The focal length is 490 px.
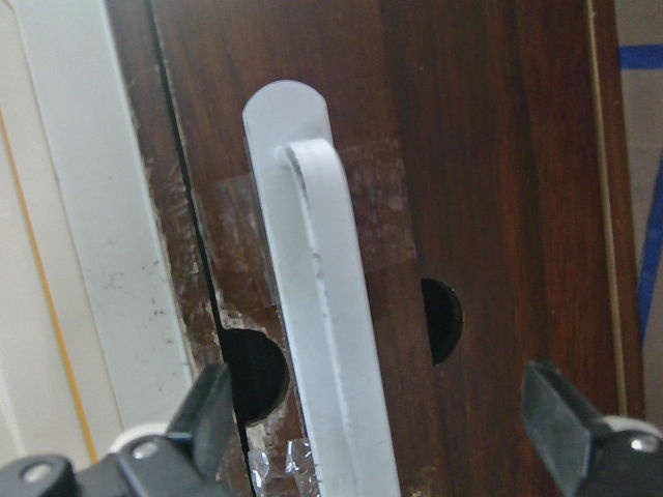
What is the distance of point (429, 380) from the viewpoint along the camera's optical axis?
0.20m

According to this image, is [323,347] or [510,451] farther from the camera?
[510,451]

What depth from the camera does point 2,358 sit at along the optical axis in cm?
16.5

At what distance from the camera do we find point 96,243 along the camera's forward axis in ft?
0.55

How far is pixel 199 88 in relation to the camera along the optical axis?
0.16 metres

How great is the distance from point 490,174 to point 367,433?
4.64 inches

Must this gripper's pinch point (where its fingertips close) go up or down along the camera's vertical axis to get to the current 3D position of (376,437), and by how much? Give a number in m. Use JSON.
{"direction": "down", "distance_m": 0.022}

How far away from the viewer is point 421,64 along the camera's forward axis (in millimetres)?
192

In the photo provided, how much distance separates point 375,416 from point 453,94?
0.13m

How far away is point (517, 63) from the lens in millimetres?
204

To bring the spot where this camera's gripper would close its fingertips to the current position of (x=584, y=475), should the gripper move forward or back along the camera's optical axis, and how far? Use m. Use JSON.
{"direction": "back", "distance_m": 0.069}

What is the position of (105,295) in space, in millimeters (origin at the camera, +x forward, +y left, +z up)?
(171, 83, -17)

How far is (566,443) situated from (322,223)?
84 mm

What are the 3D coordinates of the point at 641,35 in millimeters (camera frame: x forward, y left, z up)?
(205, -129, 90)

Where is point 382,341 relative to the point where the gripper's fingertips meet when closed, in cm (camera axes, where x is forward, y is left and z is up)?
(3.0, -0.5, 0.2)

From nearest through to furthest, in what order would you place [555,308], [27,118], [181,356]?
1. [27,118]
2. [181,356]
3. [555,308]

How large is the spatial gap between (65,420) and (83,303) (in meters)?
0.04

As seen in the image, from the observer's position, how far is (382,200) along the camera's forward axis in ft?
0.59

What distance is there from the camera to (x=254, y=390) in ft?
0.60

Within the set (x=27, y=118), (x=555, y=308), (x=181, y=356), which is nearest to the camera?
(x=27, y=118)

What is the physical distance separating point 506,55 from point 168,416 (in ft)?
0.65

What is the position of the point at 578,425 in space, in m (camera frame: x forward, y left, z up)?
(0.109, -0.054, -0.040)

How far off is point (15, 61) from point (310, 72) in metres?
0.10

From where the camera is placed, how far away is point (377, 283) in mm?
185

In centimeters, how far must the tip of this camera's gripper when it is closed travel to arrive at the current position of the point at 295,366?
3.2

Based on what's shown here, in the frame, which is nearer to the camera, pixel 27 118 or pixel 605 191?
pixel 27 118

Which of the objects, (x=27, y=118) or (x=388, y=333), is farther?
(x=388, y=333)
